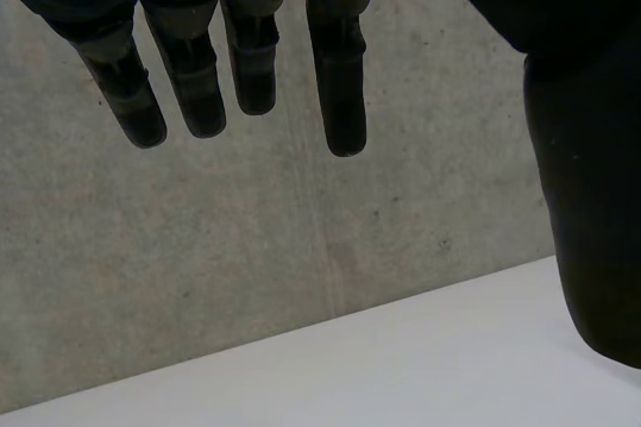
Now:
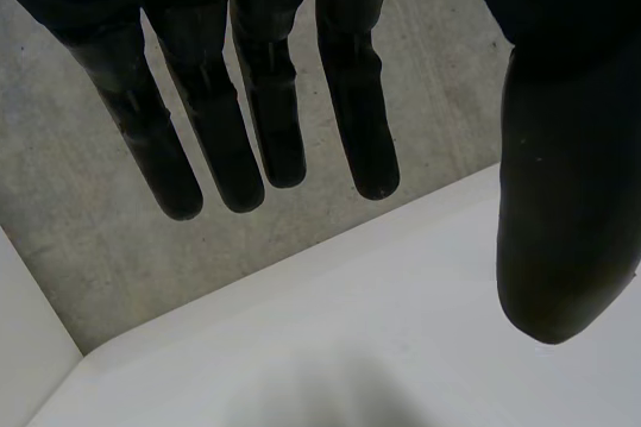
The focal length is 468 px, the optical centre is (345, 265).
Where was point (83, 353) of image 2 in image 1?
out of view
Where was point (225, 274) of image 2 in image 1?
[96, 376]
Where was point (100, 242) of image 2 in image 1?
out of view
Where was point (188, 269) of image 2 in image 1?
[60, 369]
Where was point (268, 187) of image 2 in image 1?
[150, 306]
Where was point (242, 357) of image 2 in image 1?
out of view
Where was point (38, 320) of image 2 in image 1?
out of view
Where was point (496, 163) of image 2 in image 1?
[363, 310]
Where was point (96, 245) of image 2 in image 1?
out of view
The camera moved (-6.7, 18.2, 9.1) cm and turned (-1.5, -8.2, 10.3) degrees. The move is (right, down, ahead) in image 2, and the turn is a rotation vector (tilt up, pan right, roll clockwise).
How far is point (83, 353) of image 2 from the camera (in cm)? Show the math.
In image 1: out of view, so can't triangulate
Estimated depth ≈ 60.2 cm
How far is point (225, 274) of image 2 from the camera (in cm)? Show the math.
In image 1: (96, 376)
Lens distortion: small
Corrected for the turn = (96, 376) rotated by (1.5, 8.2, -10.3) degrees = (198, 391)
Parallax in y = 391 − 274 = 117 px
Pixels from centre = 391 − 265 = 126 px
Depth = (focal length × move down − pixels from centre × move ahead) / parallax = (468 × 18.2 − 126 × 9.1) / 117 = (8517.6 − 1146.6) / 117 = 7371 / 117 = 63.0 cm
